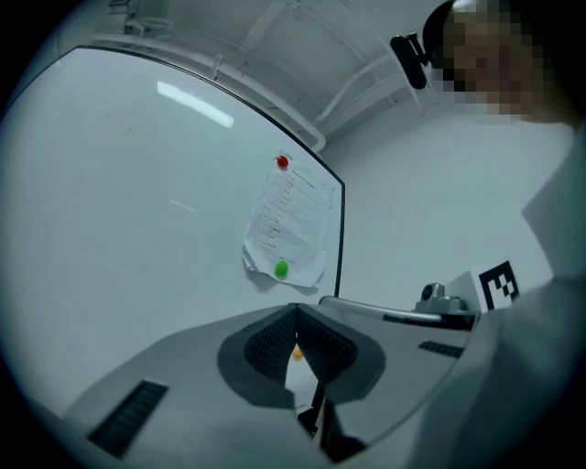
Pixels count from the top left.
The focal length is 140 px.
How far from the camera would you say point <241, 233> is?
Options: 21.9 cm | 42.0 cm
21.9 cm

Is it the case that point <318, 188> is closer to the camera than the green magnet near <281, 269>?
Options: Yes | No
No

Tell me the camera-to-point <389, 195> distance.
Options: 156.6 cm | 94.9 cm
94.9 cm

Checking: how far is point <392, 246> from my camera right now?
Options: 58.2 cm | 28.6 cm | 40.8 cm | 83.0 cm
83.0 cm

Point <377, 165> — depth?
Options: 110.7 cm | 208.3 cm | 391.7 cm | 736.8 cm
110.7 cm

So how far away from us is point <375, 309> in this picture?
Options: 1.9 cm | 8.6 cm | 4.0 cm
8.6 cm

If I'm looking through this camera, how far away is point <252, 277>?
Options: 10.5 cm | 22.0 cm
22.0 cm

